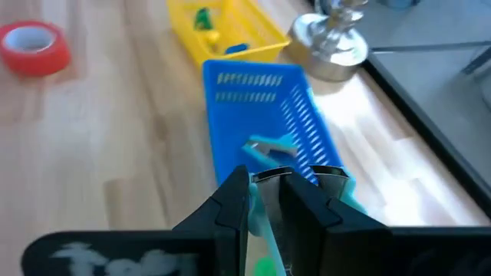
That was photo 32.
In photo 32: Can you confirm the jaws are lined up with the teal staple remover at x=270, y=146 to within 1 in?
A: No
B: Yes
A

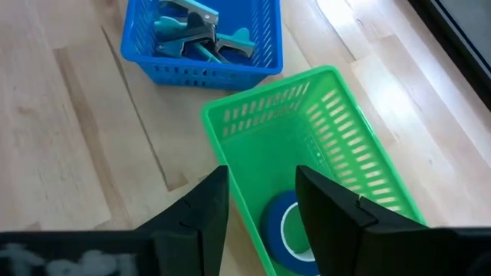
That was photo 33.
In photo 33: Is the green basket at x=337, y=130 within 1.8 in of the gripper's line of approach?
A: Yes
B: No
B

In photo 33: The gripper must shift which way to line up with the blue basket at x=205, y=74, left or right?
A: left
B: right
A

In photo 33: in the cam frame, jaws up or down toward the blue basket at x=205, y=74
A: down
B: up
B

